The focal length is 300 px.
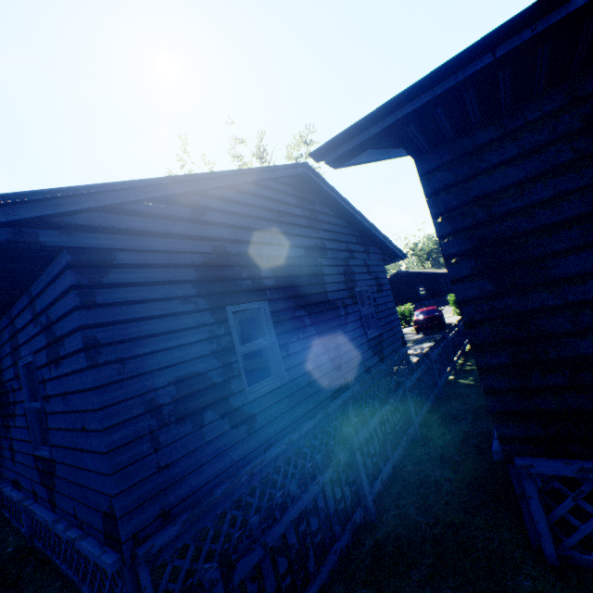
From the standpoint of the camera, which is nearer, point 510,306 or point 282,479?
point 510,306

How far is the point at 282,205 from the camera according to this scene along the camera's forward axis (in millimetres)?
7090

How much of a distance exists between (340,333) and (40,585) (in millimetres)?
7039

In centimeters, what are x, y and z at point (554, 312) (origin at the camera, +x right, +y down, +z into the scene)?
(246, 15, 283)

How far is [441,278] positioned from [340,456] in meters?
47.1

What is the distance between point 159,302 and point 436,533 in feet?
15.4

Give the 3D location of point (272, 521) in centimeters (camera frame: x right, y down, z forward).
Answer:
(-24, 228, 301)

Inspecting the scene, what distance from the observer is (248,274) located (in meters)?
5.61

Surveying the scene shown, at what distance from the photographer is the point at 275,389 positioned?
5.40 meters

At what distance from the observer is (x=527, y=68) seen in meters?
2.34

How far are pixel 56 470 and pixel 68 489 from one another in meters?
0.44

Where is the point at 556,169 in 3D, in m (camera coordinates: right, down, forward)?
(2.40, -1.17, 2.73)

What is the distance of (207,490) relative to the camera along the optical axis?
13.0 ft

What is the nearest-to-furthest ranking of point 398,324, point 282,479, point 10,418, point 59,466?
point 59,466
point 282,479
point 10,418
point 398,324

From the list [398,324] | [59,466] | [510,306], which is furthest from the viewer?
[398,324]

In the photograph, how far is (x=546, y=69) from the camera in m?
2.43

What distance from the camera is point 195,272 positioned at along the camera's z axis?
4.69 m

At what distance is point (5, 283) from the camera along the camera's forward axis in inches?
156

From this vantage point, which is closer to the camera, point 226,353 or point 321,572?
point 321,572

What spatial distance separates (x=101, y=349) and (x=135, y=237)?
5.14 ft

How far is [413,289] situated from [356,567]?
4563 cm

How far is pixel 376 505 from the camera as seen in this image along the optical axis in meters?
4.55

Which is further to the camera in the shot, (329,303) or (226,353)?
(329,303)
